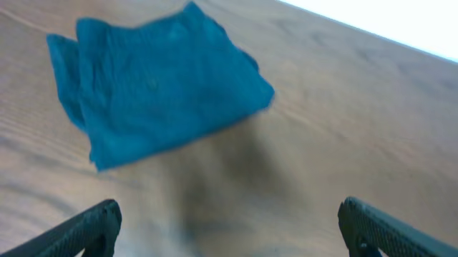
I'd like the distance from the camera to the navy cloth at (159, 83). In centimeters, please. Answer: The depth is 34.6 cm.
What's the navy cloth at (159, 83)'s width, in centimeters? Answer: 26.4 cm, roughly.
